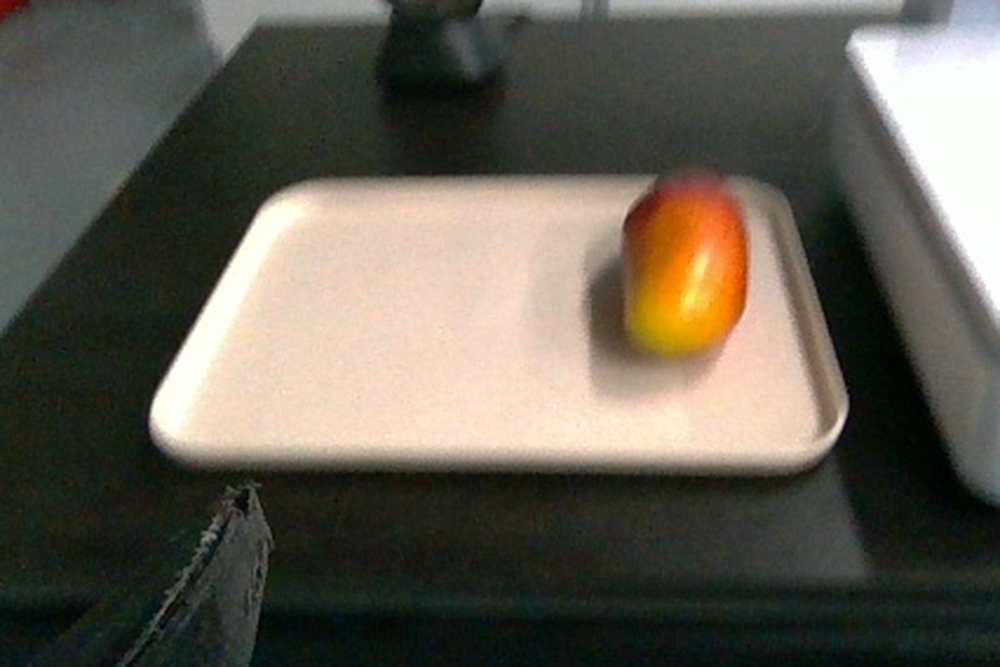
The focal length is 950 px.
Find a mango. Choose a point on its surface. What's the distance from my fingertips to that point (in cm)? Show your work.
Where the fingertips would meet: pixel (639, 502), depth: about 10.0 cm
Mango: pixel (688, 259), depth: about 42.6 cm
Ahead = object depth - fingertip depth = 42.6 - 10.0 = 32.6 cm
Right of the fingertips: about 5.0 cm
Down from the fingertips: about -3.5 cm
Distance = sqrt(ahead^2 + right^2 + down^2) = sqrt(32.6^2 + 5.0^2 + (-3.5)^2) = 33.2 cm
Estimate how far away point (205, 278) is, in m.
0.521
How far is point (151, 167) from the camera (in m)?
0.632
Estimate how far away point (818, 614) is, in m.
0.348
